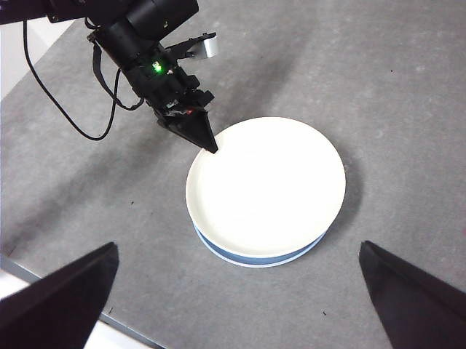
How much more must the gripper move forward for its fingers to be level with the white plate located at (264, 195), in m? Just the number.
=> 0.285
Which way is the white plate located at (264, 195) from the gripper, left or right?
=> right
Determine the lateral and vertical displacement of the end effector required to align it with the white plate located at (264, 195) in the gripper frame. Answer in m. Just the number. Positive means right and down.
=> (0.033, 0.111)
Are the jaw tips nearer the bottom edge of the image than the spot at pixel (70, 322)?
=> no
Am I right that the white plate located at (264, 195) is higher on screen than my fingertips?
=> yes
